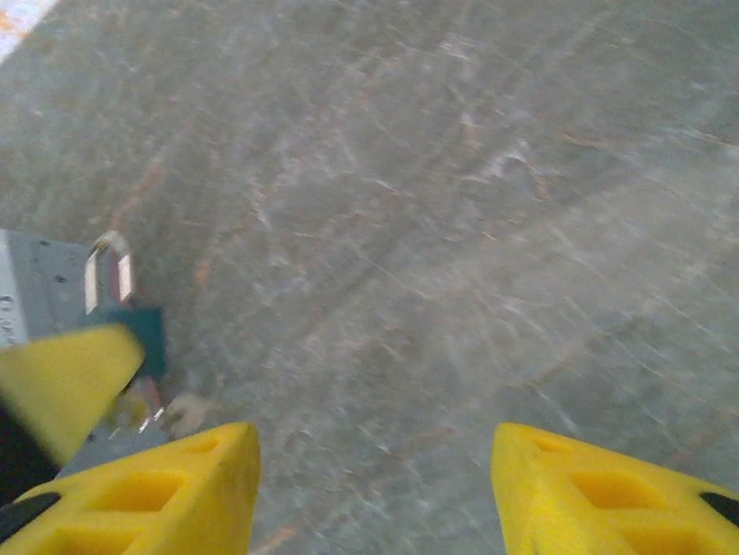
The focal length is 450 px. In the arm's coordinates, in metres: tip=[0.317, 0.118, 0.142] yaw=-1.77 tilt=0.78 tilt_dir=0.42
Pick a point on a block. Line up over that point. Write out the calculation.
Block: at (40, 283)
Spot straight below the gripper: (514, 390)
Gap right in the picture ≈ -0.277 m
Gap up in the picture ≈ 0.058 m
Picture right, in the arm's axes = (cos(yaw), sin(yaw)) = (cos(-1.77), sin(-1.77)) = (-0.198, -0.980)
Picture up, in the arm's axes = (-sin(yaw), cos(yaw)) = (0.980, -0.198)
Move = gap right × picture right + gap up × picture up = -0.277 × (-0.198, -0.980) + 0.058 × (0.980, -0.198) = (0.112, 0.260) m
Goal = tip + move = (0.317, 0.118) + (0.112, 0.260) = (0.429, 0.378) m
Length of the move = √(0.112² + 0.260²) = 0.283 m
Lined up already (within 0.02 m)? 0.283 ≥ 0.02, so no
